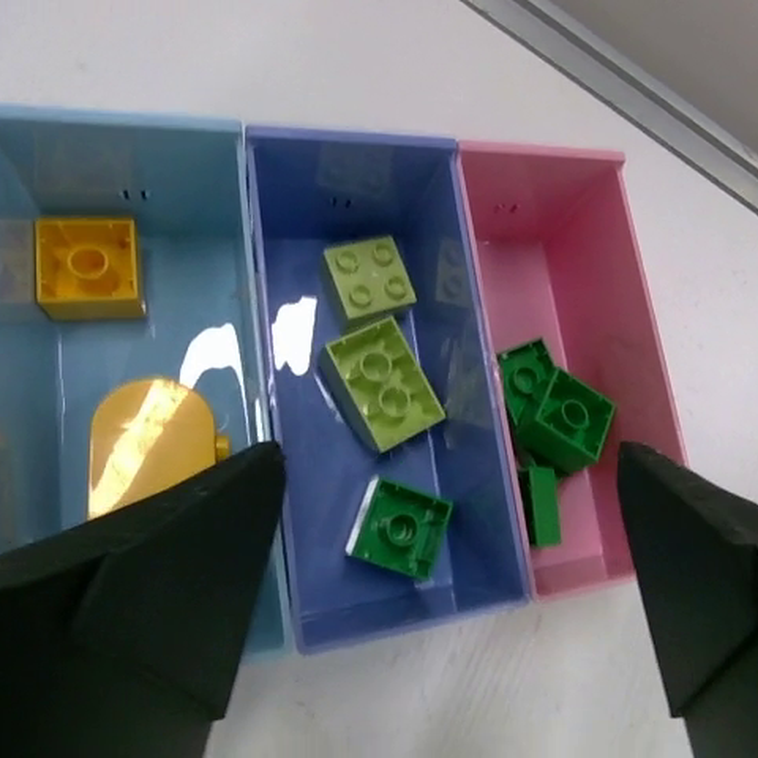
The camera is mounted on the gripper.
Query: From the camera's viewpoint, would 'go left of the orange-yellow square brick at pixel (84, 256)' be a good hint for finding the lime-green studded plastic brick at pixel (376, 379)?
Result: no
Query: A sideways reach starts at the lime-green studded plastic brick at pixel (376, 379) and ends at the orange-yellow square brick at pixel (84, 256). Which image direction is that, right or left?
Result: left
